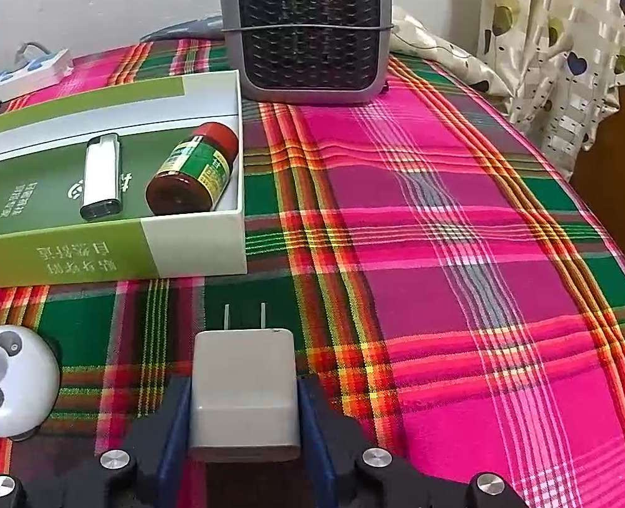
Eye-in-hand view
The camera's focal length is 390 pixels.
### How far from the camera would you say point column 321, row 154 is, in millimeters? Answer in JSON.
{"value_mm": 223}

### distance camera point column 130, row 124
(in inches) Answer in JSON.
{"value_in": 9.3}

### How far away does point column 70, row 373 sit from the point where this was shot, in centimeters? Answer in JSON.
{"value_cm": 11.9}

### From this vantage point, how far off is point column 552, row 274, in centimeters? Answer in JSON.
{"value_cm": 17.4}

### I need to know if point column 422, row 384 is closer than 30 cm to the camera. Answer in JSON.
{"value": true}

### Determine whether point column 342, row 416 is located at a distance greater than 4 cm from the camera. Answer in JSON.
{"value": true}

